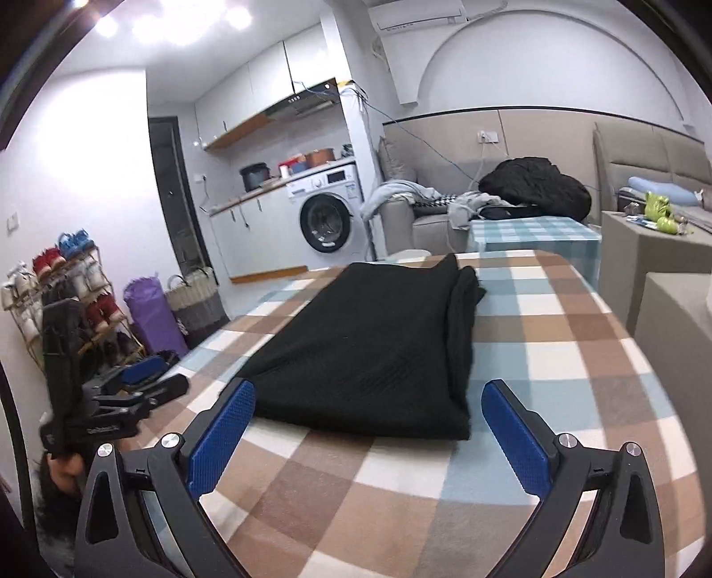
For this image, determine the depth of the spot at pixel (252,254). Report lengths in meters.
3.029
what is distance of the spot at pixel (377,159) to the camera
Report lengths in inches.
82.0
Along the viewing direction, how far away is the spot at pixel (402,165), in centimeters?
212.6
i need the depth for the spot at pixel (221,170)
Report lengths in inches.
122.1
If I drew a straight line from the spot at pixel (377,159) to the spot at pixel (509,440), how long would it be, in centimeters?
238.9
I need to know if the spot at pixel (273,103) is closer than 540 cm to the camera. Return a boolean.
true
